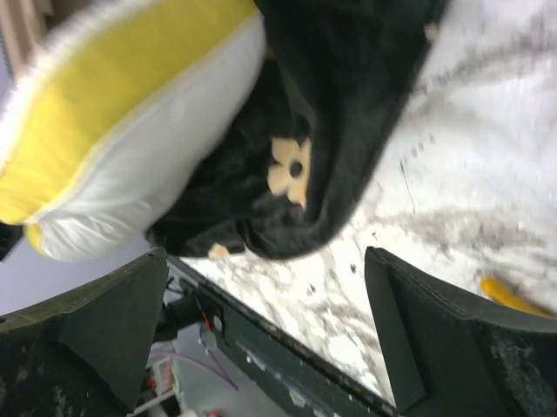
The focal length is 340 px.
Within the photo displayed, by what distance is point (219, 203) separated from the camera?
44.5cm

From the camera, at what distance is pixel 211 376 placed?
785mm

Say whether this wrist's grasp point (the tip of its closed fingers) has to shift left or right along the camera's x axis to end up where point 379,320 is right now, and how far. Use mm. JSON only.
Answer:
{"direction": "right", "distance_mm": 43}

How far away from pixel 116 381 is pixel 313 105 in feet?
0.799

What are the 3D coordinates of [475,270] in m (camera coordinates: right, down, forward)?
(0.145, 0.044, 0.252)

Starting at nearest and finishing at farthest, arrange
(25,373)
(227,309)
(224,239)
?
1. (25,373)
2. (224,239)
3. (227,309)

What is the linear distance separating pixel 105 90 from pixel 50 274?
80.4cm

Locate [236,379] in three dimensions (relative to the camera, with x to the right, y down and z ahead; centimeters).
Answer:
(-8.9, 33.3, 67.1)

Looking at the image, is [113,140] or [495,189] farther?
[495,189]

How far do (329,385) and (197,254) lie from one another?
25.6cm

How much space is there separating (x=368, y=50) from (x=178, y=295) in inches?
28.61

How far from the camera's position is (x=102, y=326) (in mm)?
93

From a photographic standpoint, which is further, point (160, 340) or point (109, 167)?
point (160, 340)

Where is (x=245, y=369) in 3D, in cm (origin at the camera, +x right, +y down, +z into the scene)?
(-6.5, 29.2, 62.4)

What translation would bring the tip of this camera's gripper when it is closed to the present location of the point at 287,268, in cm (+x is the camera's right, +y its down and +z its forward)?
(1.4, 5.5, 29.5)

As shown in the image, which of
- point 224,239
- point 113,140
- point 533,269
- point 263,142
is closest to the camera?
point 113,140

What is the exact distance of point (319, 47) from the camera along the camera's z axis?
0.282 m

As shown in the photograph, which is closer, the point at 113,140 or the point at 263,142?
the point at 113,140

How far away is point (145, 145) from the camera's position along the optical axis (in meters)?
0.202

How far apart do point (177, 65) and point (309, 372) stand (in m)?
0.421

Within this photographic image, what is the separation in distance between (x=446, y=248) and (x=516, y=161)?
8.2 centimetres

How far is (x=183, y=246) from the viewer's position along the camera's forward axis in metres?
0.492

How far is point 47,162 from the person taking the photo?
0.623 ft

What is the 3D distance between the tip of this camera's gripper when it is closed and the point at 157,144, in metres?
0.110

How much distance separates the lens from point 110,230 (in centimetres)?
33.6

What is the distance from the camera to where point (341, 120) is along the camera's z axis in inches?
12.04

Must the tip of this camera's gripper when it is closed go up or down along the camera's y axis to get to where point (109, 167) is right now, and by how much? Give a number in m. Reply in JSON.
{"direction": "up", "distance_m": 0.045}
